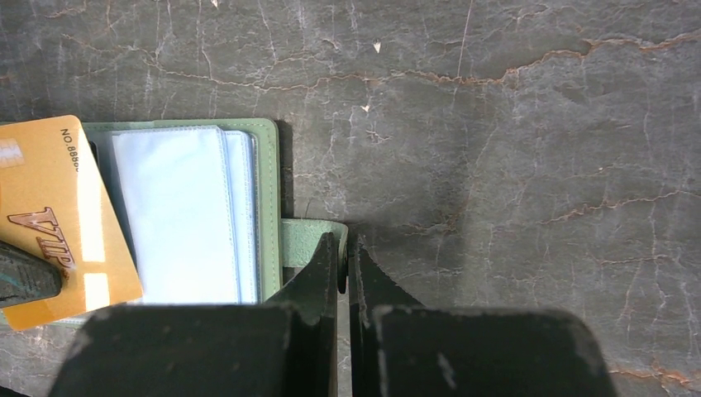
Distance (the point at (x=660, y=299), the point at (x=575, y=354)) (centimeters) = 14.5
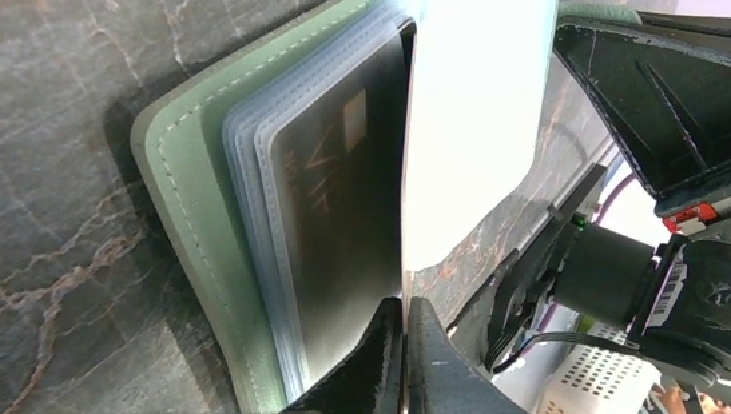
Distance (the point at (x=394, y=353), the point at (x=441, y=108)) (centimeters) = 7.3
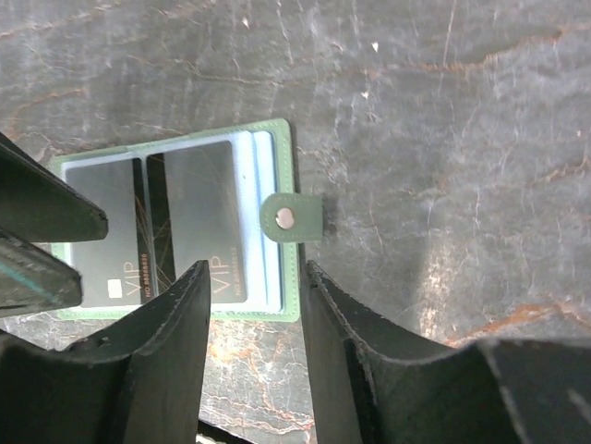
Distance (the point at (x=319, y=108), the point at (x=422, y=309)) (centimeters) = 11.1
